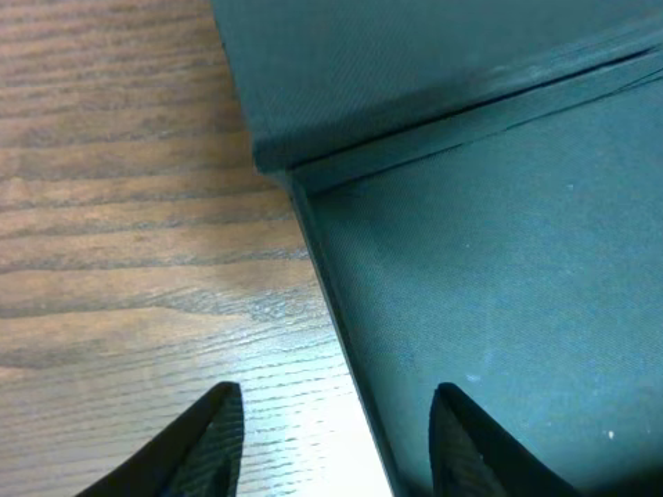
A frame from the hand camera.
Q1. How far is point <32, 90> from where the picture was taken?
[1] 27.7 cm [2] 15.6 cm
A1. [2]

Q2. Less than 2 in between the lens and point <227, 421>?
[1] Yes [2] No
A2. [2]

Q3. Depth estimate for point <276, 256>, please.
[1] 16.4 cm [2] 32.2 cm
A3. [1]

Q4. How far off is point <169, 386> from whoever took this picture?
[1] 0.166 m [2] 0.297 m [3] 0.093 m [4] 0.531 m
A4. [1]

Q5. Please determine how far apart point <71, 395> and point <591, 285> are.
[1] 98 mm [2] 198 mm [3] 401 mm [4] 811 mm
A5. [2]

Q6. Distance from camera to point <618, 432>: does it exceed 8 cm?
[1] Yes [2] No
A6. [1]

